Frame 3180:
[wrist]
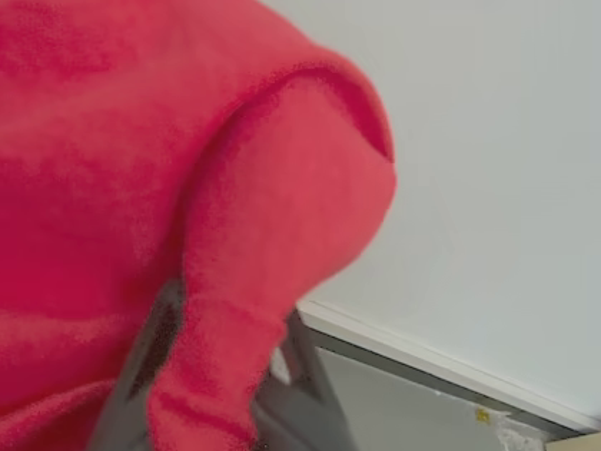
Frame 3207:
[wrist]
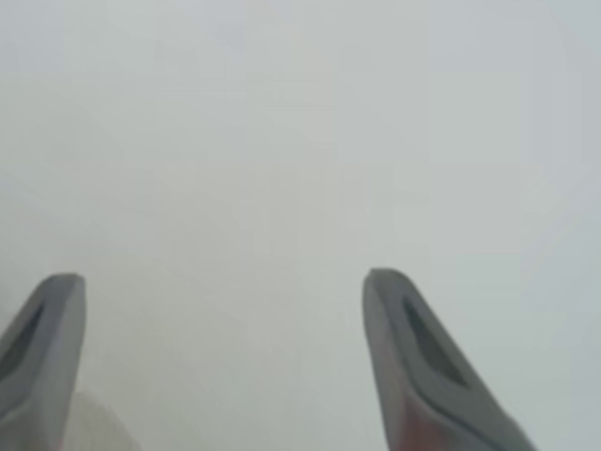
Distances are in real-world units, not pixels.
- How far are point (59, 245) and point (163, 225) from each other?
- Best guess: 6.5 cm.
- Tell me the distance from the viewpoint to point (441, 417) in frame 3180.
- Around 63.5 cm.
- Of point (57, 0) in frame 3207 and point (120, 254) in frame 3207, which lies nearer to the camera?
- The nearer one is point (57, 0) in frame 3207.
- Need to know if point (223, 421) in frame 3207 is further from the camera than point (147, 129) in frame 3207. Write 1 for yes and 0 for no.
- 1
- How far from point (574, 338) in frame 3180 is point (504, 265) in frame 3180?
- approx 13.6 cm
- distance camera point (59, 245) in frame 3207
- That's 42.1 cm.
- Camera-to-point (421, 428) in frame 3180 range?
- It's about 60.9 cm away.
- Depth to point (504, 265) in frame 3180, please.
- I'd estimate 55.3 cm.
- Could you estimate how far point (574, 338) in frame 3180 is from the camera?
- Approximately 63.3 cm.
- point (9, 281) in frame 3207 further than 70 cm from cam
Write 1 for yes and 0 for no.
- 0
